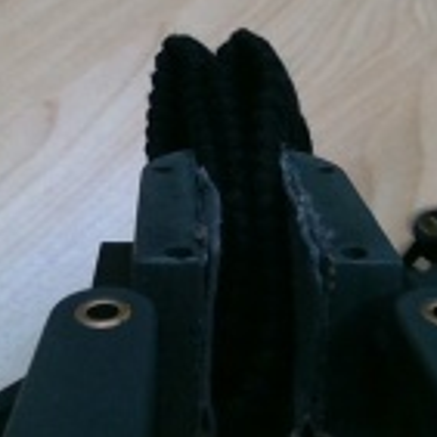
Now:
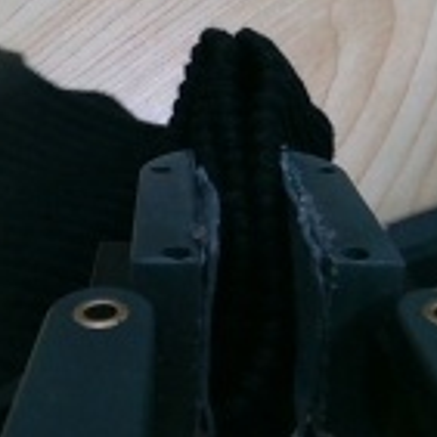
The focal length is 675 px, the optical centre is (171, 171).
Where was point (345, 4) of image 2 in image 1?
[377, 142]
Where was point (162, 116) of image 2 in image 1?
hidden
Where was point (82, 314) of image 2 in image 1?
on the gripper
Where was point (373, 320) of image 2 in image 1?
on the gripper
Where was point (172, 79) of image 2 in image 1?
hidden
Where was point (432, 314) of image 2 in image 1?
on the gripper
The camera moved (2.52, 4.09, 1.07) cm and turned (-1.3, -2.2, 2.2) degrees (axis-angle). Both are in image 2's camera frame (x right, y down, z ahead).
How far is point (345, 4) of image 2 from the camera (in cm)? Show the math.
In image 1: (377, 142)
Lens distortion: small
Corrected for the turn = (377, 142) rotated by (1.3, 2.2, -2.2) degrees = (404, 118)
Disparity in y = 118 − 4 = 114 px
Pixels from centre = 118 − 171 = -53 px
Depth = (focal length × move down − pixels from centre × move ahead) / disparity = (675 × 4.09 − (-53) × 1.07) / 114 = (2760.75 − (-56.71)) / 114 = 2817.46 / 114 = 24.7 cm
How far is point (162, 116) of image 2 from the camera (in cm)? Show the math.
In image 1: hidden, so can't triangulate
Estimated depth ≈ 20.6 cm
